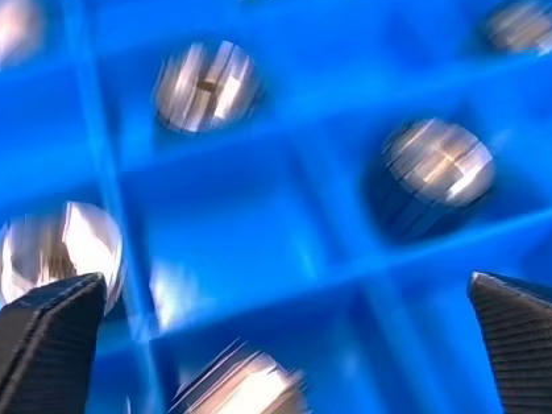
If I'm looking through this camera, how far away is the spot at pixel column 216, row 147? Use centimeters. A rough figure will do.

14 cm

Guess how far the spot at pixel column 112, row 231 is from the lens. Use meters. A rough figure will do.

0.12 m

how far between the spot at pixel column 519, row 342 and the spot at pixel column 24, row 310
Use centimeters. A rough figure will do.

8 cm

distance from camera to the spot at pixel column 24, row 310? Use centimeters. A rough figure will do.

8 cm

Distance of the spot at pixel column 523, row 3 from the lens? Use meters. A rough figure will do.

0.18 m

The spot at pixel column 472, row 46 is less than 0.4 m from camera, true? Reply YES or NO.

YES

